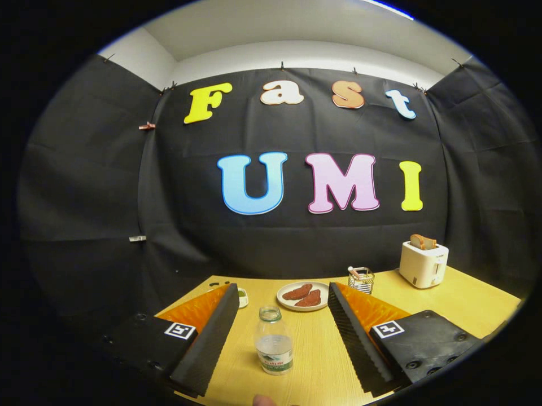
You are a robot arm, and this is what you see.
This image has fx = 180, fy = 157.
the point at column 322, row 86 range from camera: 33.8 inches
Euclidean distance the point at column 380, row 255 to the point at column 177, row 208: 40.7 inches
the point at column 134, row 182 distance from the point at column 341, row 208: 42.5 inches
the point at column 177, row 208 camera distance: 33.3 inches
viewer distance to the point at column 134, row 182: 31.6 inches
